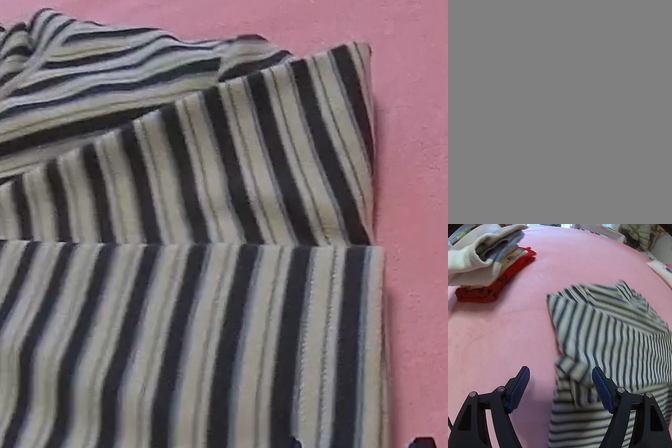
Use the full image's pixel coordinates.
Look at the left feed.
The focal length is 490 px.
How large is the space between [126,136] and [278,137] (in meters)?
0.065

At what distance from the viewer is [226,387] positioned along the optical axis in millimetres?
144

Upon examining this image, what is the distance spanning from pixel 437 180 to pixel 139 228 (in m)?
0.122

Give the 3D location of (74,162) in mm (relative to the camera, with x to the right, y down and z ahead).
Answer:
(-67, -29, 208)

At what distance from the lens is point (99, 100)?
0.728ft

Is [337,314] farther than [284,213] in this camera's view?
No

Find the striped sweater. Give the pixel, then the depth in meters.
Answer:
[51,334], 0.168 meters

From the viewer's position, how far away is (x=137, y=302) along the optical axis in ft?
0.554

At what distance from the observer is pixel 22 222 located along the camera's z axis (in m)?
0.204

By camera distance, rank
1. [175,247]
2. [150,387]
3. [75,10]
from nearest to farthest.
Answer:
[150,387] < [175,247] < [75,10]

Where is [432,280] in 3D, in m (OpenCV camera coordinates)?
(0.074, 0.019, 0.162)

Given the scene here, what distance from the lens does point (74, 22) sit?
10.68 inches

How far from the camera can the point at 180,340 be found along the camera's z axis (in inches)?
6.17

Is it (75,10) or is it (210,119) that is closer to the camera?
(210,119)

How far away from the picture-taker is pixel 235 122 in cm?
20.0

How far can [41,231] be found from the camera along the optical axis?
200mm

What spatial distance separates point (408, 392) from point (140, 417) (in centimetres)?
8.8

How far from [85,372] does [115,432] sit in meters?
0.024
